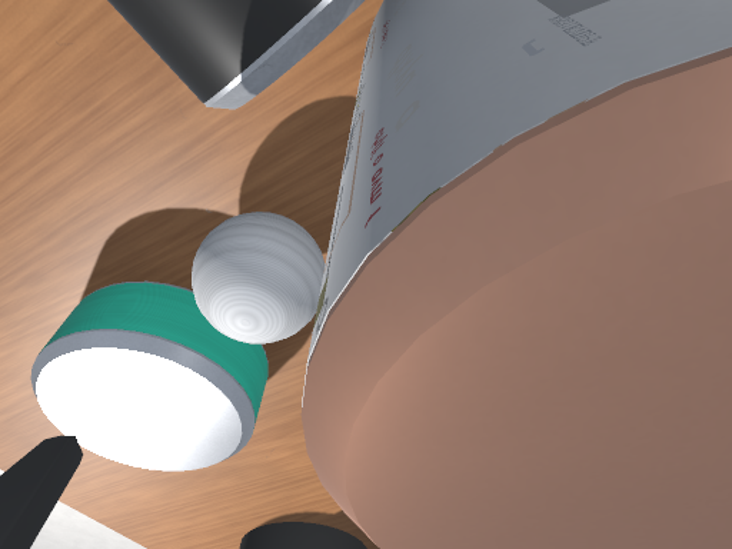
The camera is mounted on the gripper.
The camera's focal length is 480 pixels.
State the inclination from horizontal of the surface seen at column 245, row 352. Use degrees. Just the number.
90

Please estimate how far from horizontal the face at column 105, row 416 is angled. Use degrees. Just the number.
0

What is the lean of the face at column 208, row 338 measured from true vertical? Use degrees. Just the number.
0

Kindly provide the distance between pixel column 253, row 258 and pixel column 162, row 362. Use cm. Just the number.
5.9

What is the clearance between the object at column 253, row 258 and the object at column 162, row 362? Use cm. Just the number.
1.5

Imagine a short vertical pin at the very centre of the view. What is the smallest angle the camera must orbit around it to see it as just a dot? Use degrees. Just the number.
38

